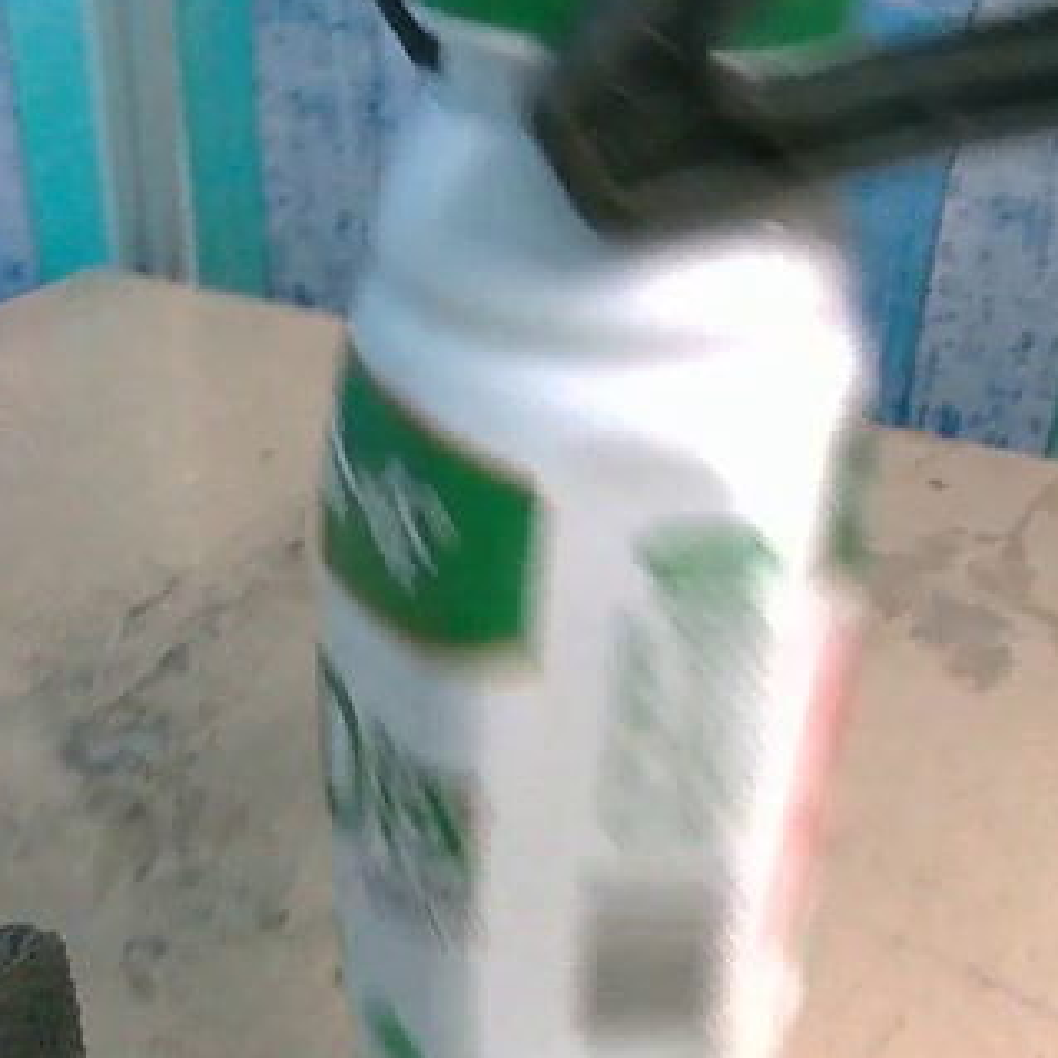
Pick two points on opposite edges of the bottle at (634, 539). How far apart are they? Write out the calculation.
Actual size ~ 5.8 cm
Edge pixels: (324, 528), (861, 548)
Apparent size = sqrt((861 - 324)**2 + (548 - 528)**2) = 537 px
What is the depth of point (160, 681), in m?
0.42
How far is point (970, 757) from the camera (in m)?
0.42
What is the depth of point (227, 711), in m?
0.41
